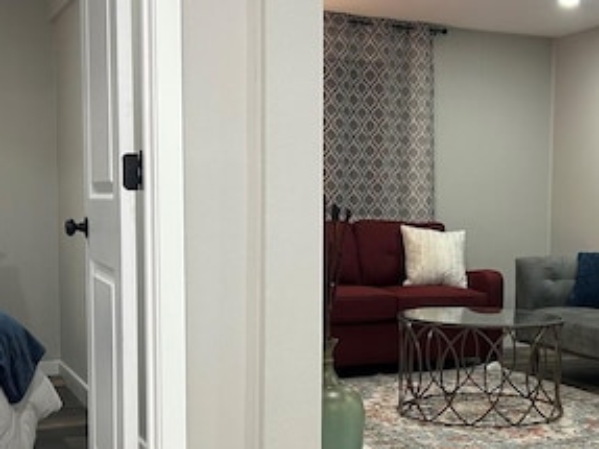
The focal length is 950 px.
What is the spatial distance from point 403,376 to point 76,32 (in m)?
2.64

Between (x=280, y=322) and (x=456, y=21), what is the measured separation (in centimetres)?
481

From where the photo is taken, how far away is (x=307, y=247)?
7.89 ft

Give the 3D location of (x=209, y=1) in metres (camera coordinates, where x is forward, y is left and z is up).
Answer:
(2.37, 0.21, 0.53)

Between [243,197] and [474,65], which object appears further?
[474,65]

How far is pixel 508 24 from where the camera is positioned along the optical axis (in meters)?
6.72

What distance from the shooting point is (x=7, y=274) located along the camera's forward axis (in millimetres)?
6032

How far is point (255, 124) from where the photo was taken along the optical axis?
7.85 ft

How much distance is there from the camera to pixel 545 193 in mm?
7237

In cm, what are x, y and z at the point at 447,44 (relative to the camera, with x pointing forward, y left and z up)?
(697, -109, 131)

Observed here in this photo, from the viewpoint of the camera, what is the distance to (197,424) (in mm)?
2397

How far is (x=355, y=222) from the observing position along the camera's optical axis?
6.51 m

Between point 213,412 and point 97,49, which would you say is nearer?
point 213,412

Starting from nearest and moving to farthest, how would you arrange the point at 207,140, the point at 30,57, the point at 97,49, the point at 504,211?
the point at 207,140 < the point at 97,49 < the point at 30,57 < the point at 504,211

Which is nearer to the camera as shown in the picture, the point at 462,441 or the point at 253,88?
the point at 253,88

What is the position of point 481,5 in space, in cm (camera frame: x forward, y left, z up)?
(615, -118, 142)

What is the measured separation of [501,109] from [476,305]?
1756 millimetres

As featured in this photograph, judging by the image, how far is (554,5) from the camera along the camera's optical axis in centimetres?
600

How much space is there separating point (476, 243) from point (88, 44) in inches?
180

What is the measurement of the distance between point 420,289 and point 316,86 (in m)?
3.81

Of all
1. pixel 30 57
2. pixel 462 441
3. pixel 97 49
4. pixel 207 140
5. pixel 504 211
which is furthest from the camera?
pixel 504 211

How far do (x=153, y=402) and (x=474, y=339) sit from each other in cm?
386

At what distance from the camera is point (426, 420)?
4496 mm
